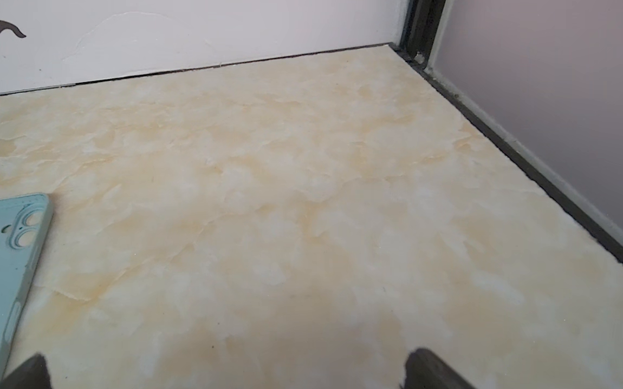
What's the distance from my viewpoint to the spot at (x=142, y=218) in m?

About 0.248 metres

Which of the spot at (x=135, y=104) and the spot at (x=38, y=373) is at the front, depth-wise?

The spot at (x=38, y=373)

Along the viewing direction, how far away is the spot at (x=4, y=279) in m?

About 0.199 metres

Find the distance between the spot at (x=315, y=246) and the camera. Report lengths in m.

About 0.248 metres

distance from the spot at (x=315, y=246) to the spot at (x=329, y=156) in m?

About 0.091 metres

